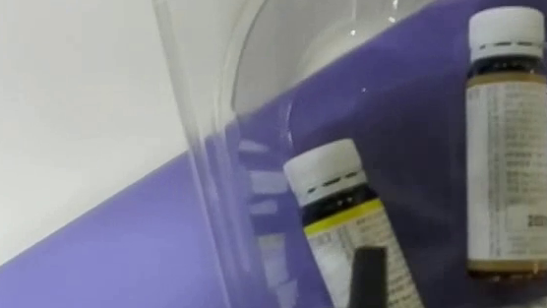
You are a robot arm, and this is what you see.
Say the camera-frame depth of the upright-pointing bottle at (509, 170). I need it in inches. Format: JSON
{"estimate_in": 7.7}
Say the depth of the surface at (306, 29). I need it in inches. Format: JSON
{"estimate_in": 9.0}
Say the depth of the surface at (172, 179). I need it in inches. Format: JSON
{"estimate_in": 9.0}
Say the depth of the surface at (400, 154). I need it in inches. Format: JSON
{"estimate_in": 8.8}
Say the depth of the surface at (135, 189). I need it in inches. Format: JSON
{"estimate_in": 9.0}
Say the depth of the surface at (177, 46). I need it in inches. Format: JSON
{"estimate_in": 9.1}
